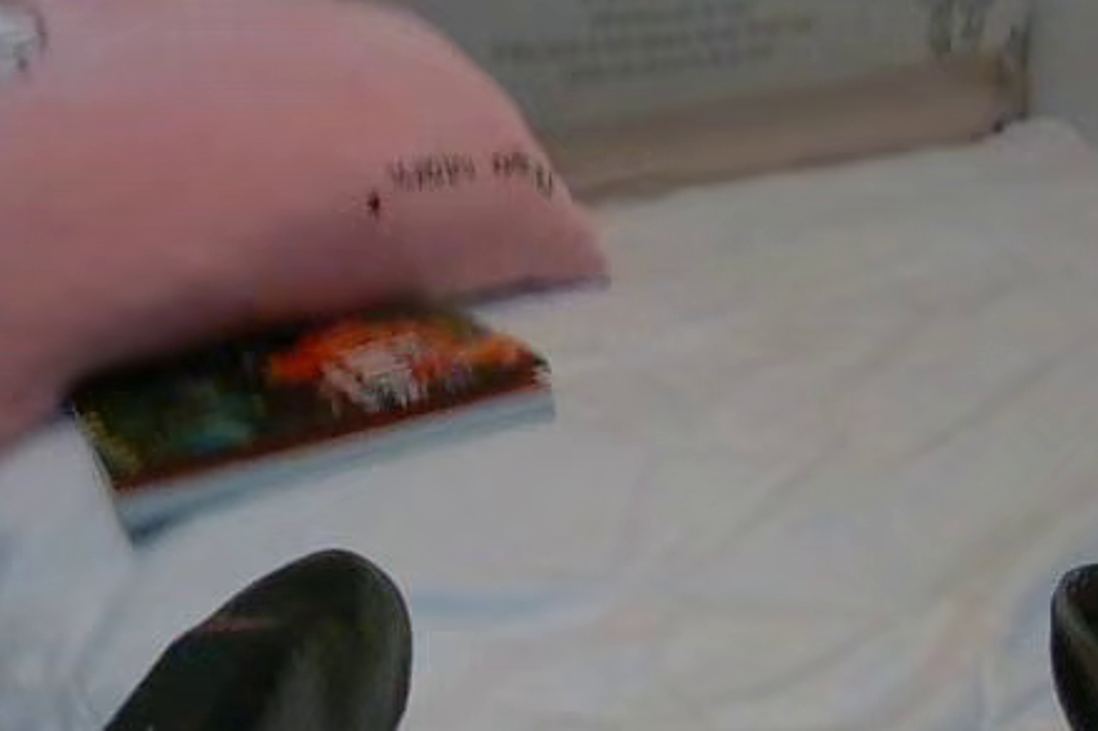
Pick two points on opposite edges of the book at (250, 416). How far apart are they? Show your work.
True span ≈ 20.4 cm
Endpoints: (99, 460), (518, 339)
Span in pixels = √((518 − 99)² + (460 − 339)²) = 436 px
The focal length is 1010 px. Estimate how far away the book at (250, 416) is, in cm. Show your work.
Distance from the camera = focal length × true span / span in pixels = 1010 × 20.4 / 436 = 47.3 cm
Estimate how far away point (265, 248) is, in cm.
51.7
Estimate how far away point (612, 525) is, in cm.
41.0
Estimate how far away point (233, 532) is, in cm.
41.3
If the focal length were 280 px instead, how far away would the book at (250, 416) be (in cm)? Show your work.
Distance from the camera = focal length × true span / span in pixels = 280 × 20.4 / 436 = 13.1 cm
